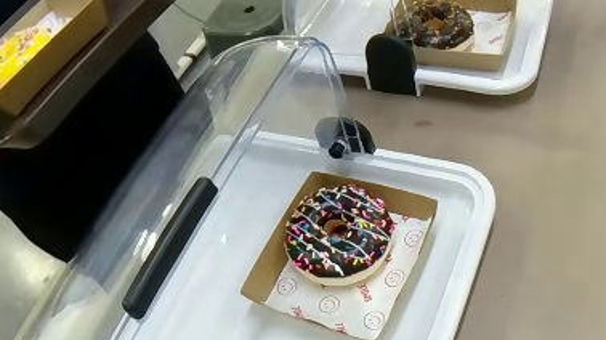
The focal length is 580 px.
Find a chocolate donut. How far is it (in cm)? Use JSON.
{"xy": [342, 226], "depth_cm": 49.6}
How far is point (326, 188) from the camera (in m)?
0.52
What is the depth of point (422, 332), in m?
0.46
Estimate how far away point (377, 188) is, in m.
0.52
